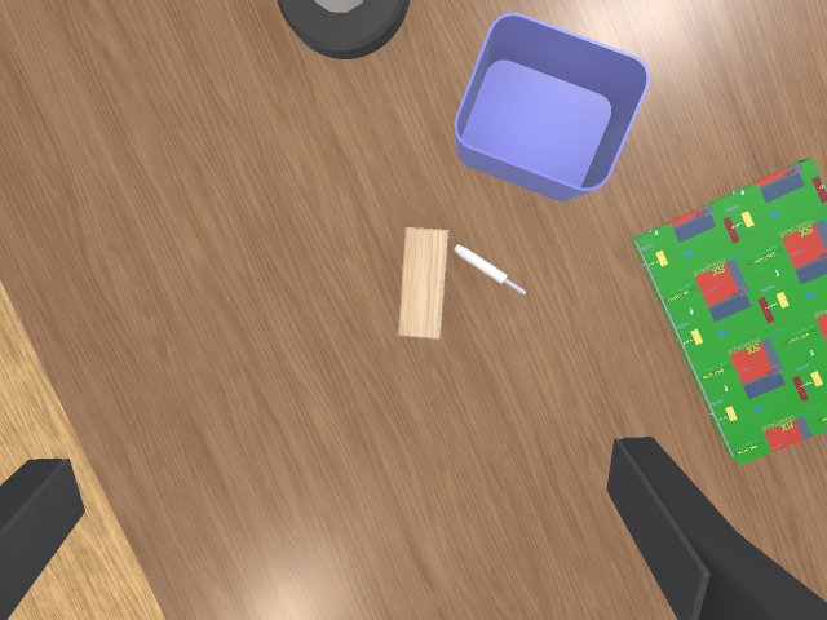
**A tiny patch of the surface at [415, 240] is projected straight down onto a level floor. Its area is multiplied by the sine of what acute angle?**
90 deg.

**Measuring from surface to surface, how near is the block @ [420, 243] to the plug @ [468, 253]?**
0.4cm.

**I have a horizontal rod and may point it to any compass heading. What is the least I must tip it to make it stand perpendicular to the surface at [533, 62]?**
1 deg.

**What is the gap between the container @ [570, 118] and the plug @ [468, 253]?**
5.3cm.

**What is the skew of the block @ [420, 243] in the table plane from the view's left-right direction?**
86 deg.

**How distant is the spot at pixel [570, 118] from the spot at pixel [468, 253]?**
11.4cm.

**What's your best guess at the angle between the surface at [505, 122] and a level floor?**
0 deg.

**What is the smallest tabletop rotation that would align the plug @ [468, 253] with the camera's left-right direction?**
33 deg.

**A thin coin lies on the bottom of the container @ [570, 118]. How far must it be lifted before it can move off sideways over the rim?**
7.2cm.

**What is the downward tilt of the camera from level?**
81 deg.

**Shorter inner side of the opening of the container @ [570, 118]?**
7.3cm.

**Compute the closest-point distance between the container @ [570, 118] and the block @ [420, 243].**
4.6cm.

